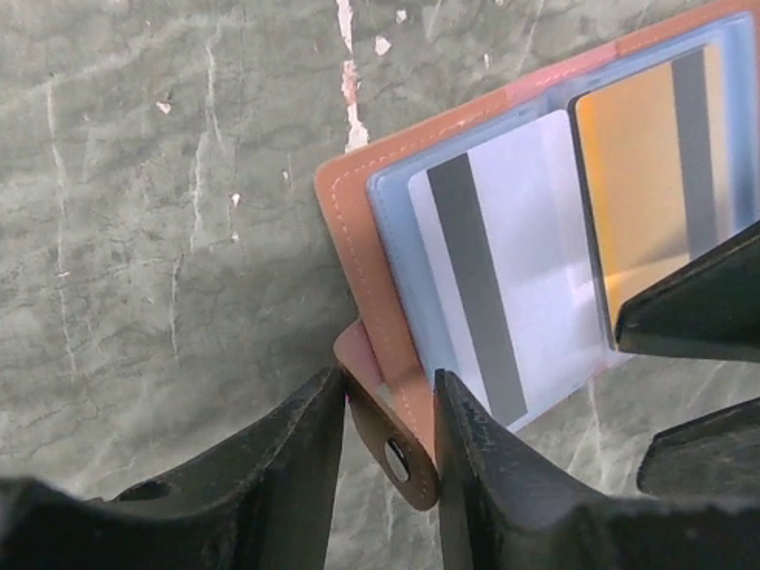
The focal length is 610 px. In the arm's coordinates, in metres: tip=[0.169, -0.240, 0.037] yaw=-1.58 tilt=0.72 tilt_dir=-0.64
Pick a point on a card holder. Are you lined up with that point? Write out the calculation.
Card holder: pixel (359, 230)
Spot straight below the gripper: (385, 363)
Error right in the picture ≈ -0.007 m
Error up in the picture ≈ 0.037 m
Picture right, in the arm's axes = (cos(yaw), sin(yaw)) = (cos(-1.58), sin(-1.58)) = (-0.009, -1.000)
Picture up, in the arm's axes = (-sin(yaw), cos(yaw)) = (1.000, -0.009)
Move = error right * picture right + error up * picture up = -0.007 * (-0.009, -1.000) + 0.037 * (1.000, -0.009) = (0.037, 0.007) m
New position = tip + move = (0.169, -0.240) + (0.037, 0.007) = (0.206, -0.233) m
Length of the move = sqrt(0.037^2 + 0.007^2) = 0.038 m
Lined up (within 0.02 m)? 0.038 >= 0.02, so no
